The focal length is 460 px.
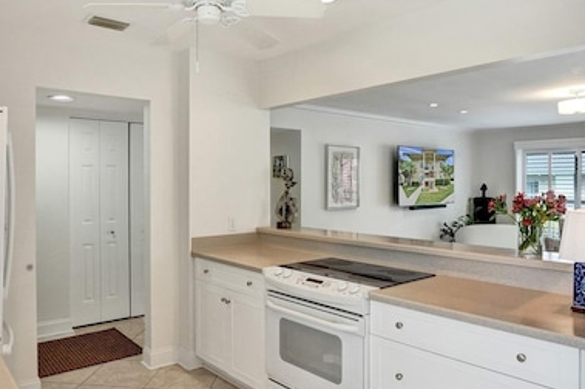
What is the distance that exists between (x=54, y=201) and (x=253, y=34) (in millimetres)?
3003

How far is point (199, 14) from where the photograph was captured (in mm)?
1931

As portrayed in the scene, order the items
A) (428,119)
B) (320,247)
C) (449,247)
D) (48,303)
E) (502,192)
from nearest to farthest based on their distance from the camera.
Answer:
(449,247) → (320,247) → (48,303) → (428,119) → (502,192)

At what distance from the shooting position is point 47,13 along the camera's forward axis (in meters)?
2.74

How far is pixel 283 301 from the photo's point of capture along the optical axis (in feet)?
8.85

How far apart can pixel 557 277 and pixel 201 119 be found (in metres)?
2.54

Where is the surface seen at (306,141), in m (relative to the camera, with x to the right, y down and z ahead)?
(0.15, -0.64, 5.55)

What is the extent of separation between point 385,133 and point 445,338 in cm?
499

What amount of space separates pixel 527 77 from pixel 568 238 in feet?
9.12

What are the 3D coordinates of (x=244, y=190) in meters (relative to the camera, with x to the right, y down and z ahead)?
(-0.41, -0.03, 3.86)

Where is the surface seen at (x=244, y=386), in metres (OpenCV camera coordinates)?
(-0.33, 1.31, 3.17)

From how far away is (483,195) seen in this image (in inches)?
338

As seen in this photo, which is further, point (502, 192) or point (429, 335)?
point (502, 192)

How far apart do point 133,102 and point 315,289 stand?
7.22 feet

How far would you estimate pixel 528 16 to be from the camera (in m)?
2.29

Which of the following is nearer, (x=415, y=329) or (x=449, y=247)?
(x=415, y=329)

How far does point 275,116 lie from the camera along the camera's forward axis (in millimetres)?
5169

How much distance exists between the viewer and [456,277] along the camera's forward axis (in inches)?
106

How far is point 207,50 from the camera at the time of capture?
139 inches

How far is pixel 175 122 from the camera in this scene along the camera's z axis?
11.9ft

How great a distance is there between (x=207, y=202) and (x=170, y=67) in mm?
1120

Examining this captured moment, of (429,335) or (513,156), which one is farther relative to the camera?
(513,156)

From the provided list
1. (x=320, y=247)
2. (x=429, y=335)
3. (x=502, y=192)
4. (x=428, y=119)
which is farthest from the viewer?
(x=502, y=192)
